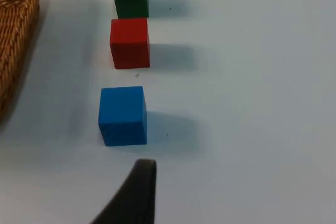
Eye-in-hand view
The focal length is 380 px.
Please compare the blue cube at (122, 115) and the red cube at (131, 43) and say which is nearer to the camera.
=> the blue cube
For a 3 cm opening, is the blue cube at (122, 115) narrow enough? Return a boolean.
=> false
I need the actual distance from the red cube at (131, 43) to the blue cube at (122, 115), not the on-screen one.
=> around 11.7 cm
